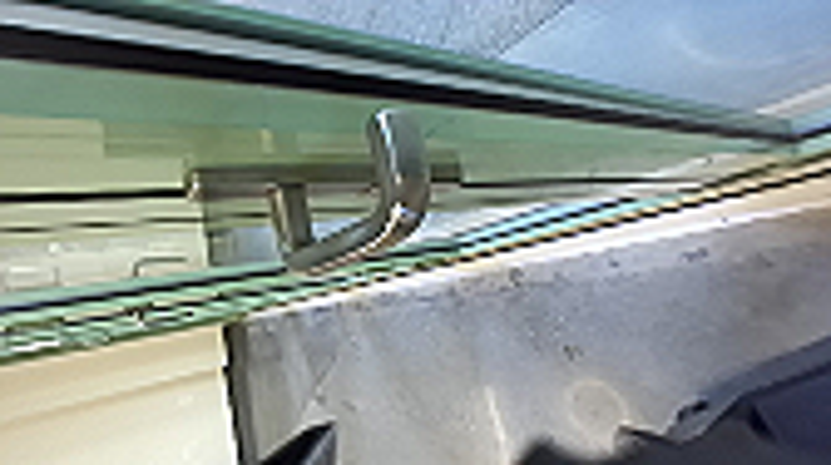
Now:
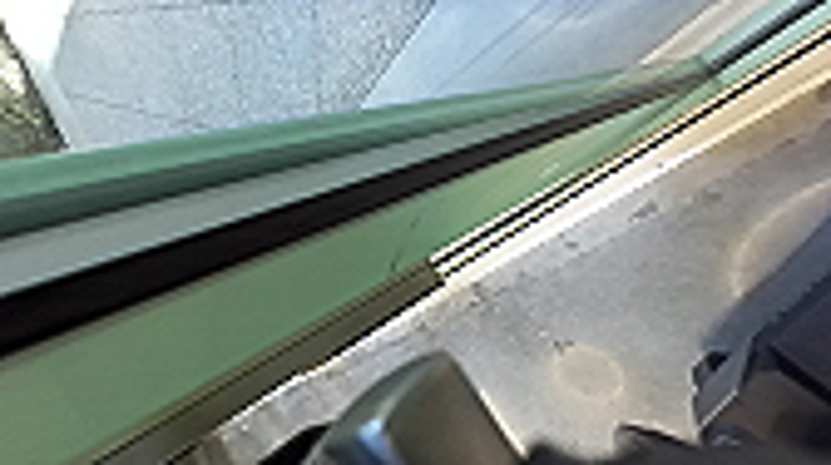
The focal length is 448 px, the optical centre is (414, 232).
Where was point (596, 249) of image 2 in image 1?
[635, 275]
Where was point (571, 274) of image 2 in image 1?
[604, 290]
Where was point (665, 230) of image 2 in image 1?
[707, 278]
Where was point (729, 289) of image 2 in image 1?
[744, 352]
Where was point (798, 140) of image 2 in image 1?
out of view
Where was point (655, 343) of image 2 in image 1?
[656, 378]
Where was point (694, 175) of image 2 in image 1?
[756, 237]
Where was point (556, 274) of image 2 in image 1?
[590, 286]
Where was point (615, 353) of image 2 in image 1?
[617, 374]
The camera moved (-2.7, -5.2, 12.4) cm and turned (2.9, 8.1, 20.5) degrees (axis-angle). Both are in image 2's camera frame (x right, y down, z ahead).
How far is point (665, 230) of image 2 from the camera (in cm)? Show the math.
Same point in image 1: (707, 278)
Lens distortion: small
Corrected for the turn = (707, 278) rotated by (-2.9, -8.1, -20.5) degrees = (627, 209)
Disparity in x = 627 - 665 = -38 px
Pixels from centre = 627 - 414 = 213 px
Depth = (focal length * move right - pixels from centre * move ahead) / disparity = (448 * (-2.7) - 213 * 12.4) / (-38) = (-1209.6 - 2641.2) / (-38) = -3850.8 / (-38) = 101.3 cm
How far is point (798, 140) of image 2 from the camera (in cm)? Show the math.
Same point in image 1: out of view, so can't triangulate
Estimated depth ~ 82.2 cm
